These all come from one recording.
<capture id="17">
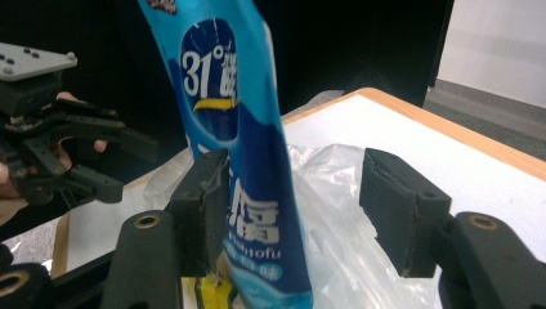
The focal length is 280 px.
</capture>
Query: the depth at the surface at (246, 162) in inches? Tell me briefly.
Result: Close to 5.2 inches.
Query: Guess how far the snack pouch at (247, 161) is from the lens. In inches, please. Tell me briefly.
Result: Looks like 5.2 inches.
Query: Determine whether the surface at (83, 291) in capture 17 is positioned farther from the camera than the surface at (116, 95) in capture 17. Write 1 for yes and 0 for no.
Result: 0
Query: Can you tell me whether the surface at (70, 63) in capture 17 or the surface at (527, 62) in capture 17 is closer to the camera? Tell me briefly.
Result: It's the surface at (70, 63) in capture 17.
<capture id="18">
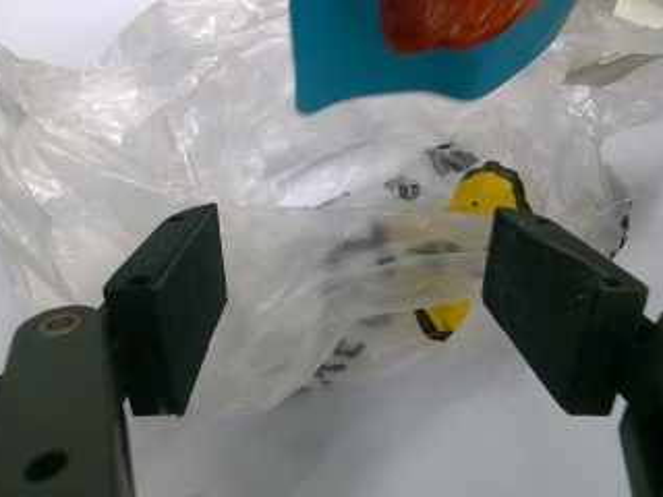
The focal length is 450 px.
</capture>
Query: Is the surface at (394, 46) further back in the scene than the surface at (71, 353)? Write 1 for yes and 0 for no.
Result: 1
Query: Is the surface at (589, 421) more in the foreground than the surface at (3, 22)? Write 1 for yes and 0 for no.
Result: 1
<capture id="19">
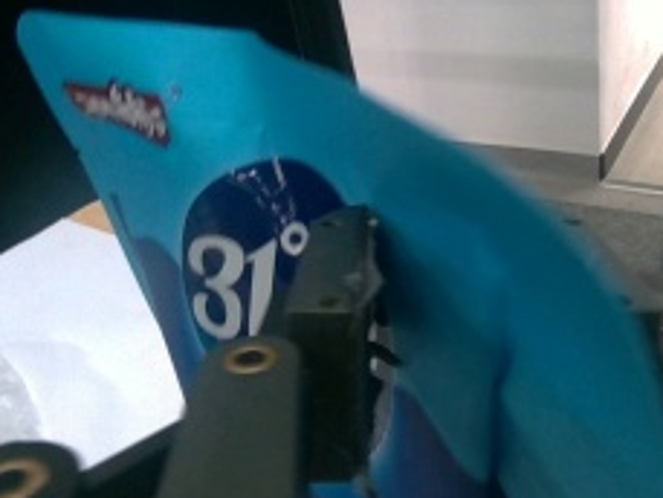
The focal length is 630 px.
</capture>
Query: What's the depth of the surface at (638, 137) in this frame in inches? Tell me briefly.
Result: That's 69.6 inches.
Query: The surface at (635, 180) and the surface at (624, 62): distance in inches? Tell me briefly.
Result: approx 13.2 inches
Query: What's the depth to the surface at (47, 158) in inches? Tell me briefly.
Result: It's 55.9 inches away.
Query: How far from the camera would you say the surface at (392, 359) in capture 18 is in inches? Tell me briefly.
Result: Maybe 7.5 inches.
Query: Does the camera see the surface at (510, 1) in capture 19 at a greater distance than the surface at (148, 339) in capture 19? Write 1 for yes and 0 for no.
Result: 1
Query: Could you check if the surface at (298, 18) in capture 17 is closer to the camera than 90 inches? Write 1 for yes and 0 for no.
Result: 1
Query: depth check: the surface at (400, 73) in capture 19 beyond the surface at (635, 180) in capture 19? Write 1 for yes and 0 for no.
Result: 1
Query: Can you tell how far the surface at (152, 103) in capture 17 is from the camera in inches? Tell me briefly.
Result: Somewhere near 43.2 inches.
